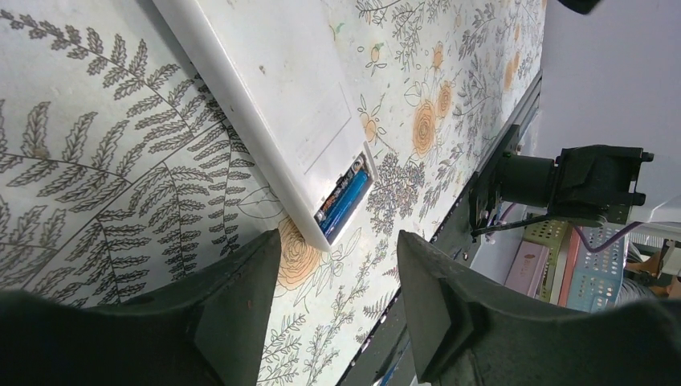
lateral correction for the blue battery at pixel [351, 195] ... Right 0.007 metres.
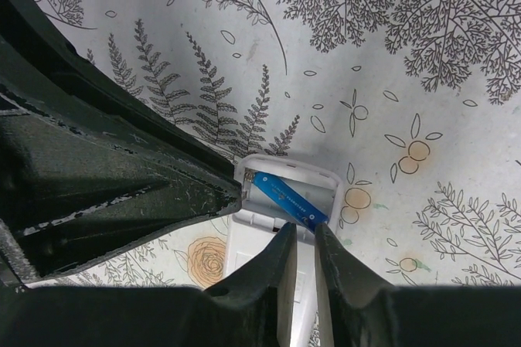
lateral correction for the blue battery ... Left 0.016 metres.
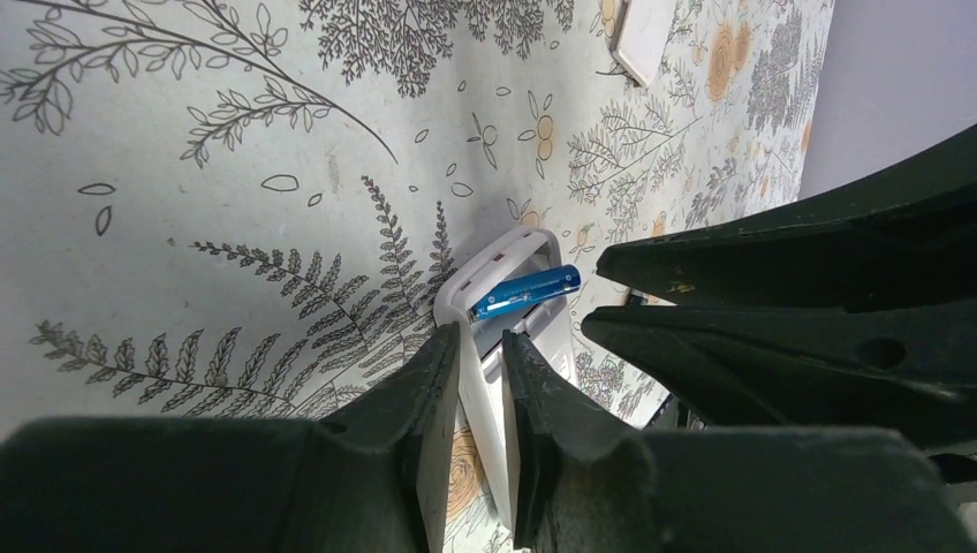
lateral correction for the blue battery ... Right 0.014 metres.
